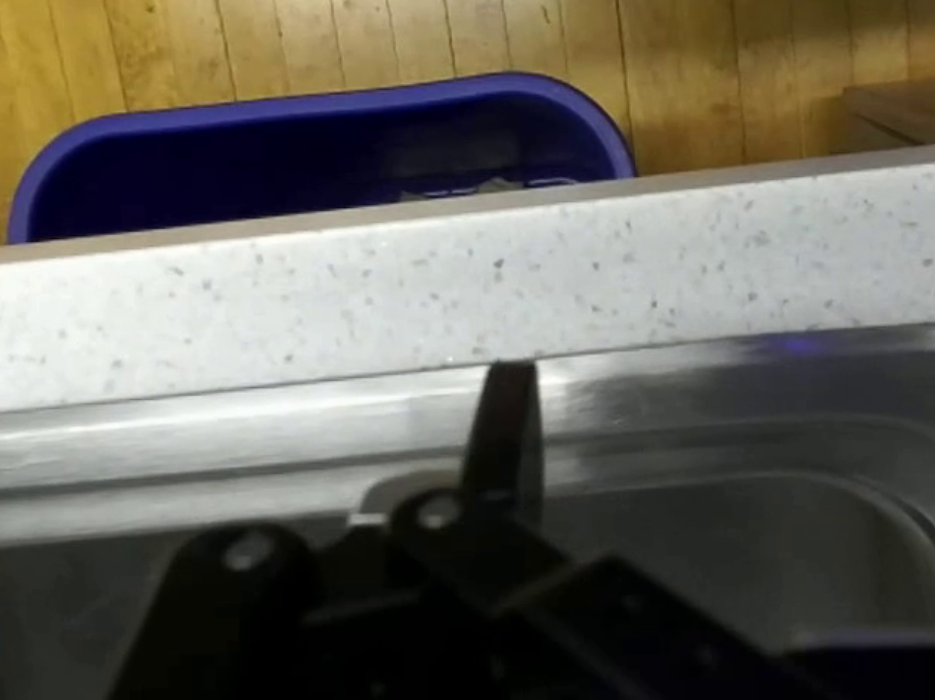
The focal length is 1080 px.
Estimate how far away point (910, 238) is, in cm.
27.3
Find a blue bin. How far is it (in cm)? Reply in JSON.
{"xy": [322, 110], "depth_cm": 63.5}
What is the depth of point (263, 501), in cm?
29.6
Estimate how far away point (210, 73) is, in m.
1.12
